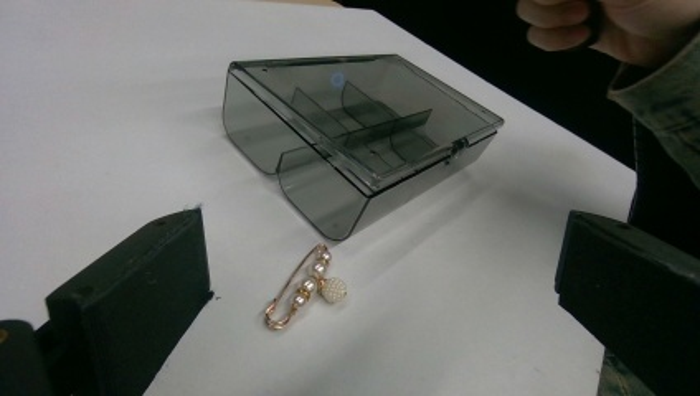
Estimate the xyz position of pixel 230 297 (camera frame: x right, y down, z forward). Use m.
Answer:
(-0.055, 0.046, 0.163)

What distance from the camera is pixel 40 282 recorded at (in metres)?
0.14

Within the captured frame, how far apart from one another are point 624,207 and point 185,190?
1.463 ft

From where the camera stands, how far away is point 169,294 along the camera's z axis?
0.221 ft

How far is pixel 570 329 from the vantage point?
0.740 ft

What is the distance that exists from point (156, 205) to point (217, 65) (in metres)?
0.17

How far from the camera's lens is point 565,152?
1.492 ft

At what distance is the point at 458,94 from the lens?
1.044 ft

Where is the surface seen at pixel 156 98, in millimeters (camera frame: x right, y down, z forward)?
(-136, -70, 249)

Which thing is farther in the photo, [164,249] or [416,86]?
[416,86]

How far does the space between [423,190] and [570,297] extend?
0.587ft

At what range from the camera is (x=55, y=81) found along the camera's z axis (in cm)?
22.6

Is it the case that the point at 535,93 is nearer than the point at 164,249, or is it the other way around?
the point at 164,249

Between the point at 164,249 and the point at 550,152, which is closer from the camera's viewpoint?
the point at 164,249

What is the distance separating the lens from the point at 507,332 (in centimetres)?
20.6

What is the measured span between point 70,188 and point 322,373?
151 millimetres

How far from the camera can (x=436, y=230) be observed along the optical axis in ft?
0.82

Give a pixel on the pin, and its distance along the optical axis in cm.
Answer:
(304,289), 17.2 cm
